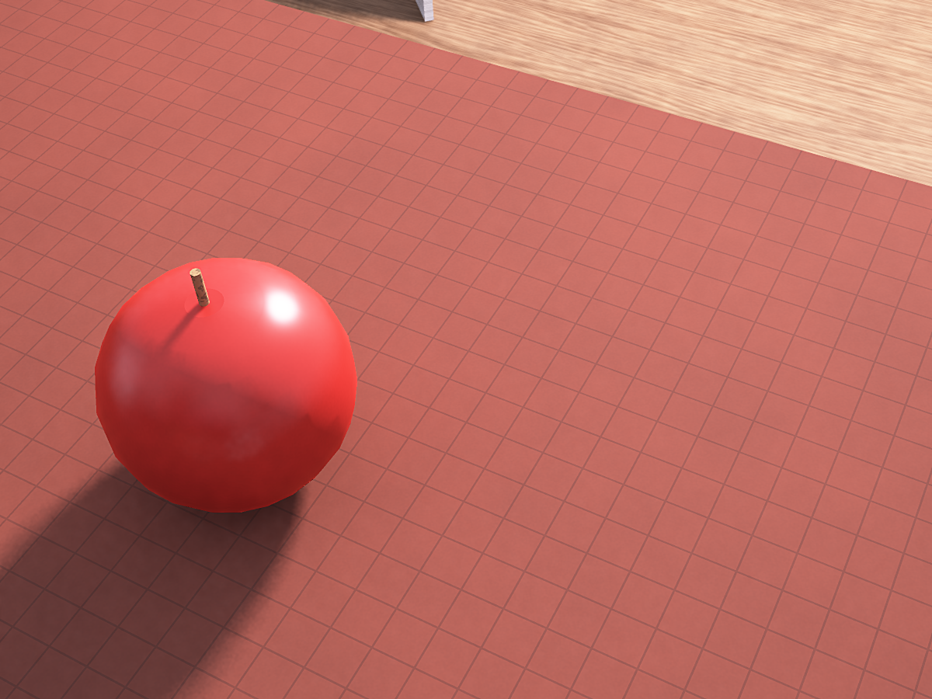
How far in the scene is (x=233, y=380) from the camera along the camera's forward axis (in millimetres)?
274

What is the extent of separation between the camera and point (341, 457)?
32.6 cm

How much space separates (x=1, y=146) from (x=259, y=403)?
0.204 meters

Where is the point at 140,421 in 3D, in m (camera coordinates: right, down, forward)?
(-0.075, 0.017, 0.278)

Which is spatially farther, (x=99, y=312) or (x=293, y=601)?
(x=99, y=312)

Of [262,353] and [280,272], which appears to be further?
[280,272]

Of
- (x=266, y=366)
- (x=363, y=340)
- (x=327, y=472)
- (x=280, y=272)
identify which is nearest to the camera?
(x=266, y=366)

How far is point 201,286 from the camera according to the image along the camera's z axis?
27.8 cm

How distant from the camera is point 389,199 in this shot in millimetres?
395

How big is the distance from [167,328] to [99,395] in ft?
0.085

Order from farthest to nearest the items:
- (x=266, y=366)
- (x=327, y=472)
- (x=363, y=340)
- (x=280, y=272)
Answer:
(x=363, y=340) > (x=327, y=472) > (x=280, y=272) > (x=266, y=366)

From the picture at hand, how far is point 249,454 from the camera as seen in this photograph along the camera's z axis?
0.279 m

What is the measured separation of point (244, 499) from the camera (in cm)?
29.0

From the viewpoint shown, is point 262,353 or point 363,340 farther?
point 363,340

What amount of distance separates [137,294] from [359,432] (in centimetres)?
7.3

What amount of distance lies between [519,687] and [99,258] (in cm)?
19.7

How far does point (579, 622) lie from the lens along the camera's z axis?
11.43 inches

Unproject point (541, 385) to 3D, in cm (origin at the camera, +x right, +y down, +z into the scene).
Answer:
(2.1, 1.0, 34.0)

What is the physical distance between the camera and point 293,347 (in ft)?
0.926

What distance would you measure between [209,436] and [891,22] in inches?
69.86

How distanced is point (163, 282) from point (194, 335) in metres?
0.023

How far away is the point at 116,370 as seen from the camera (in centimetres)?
28.2

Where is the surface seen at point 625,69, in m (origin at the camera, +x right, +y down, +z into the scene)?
(0.235, -0.412, 1.768)
